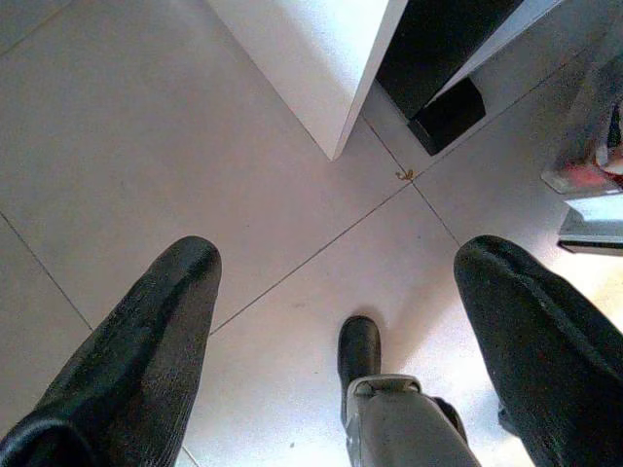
How far does the pale tiled floor at pixel (147, 145) lie from the point of view of this shot (millimeters)? Digits only.
Answer: 639
Depth estimate for the spot at (245, 249), please. Measure in millimeters. Digits only.
Answer: 626
what is the distance from camera to the spot at (425, 291) minus the distance to the spot at (361, 52)
Measure in millimeters. Digits only.
Answer: 376
Could you check which is nearer to the camera, the spot at (548, 283) or the spot at (230, 155)?
Answer: spot at (548, 283)
Find the depth of the spot at (65, 18). Measure in millimeters. Digits only.
Answer: 650
How far is the spot at (600, 277) from where the picture was taken (millimeters)? Digits only.
Answer: 644
